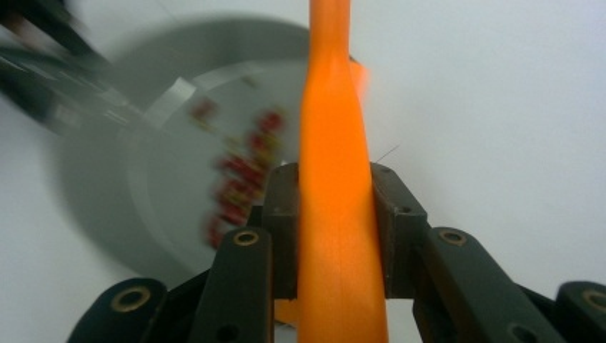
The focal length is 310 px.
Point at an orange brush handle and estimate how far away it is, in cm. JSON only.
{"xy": [339, 293], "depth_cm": 7.4}
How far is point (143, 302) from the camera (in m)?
0.057
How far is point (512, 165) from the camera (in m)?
0.180
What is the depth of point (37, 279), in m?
0.157
